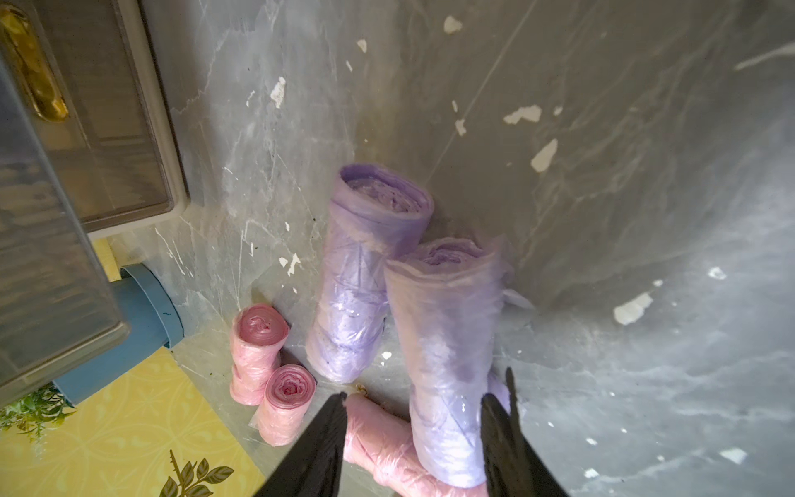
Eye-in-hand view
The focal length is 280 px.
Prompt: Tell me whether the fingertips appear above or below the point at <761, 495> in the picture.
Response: above

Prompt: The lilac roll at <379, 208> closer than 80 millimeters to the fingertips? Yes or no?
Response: yes

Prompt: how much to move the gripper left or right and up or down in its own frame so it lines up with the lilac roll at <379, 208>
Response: left by 10 millimeters; up by 57 millimeters

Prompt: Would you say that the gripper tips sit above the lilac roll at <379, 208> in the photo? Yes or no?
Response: no

